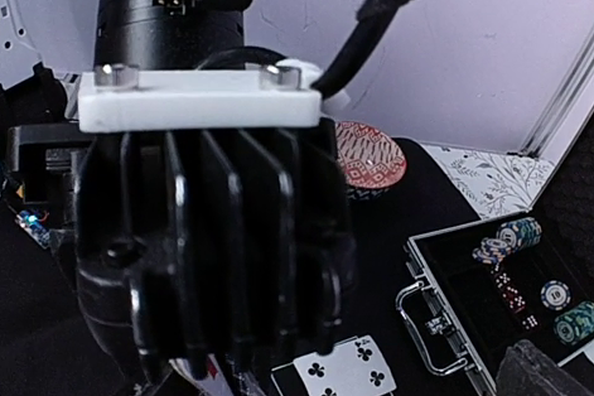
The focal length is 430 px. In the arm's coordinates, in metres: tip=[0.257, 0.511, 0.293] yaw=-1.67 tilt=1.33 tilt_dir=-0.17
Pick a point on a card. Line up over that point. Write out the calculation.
Card: pixel (343, 380)
Where the gripper would land: below the image
Offset right in the image ~ 0.071 m
Offset up in the image ~ 0.100 m
Image right, in the arm's axes = (cos(yaw), sin(yaw)) = (cos(-1.67), sin(-1.67)) = (-0.099, -0.995)
Image up, in the arm's axes = (-sin(yaw), cos(yaw)) = (0.995, -0.099)
Move = offset right * image right + offset up * image up = 0.071 * (-0.099, -0.995) + 0.100 * (0.995, -0.099) = (0.092, -0.081) m
Target = tip + move = (0.257, 0.511) + (0.092, -0.081) = (0.349, 0.430) m
Distance to move = sqrt(0.092**2 + (-0.081)**2) = 0.123 m
Lined up to begin with (within 0.02 m)? 0.123 >= 0.02, so no
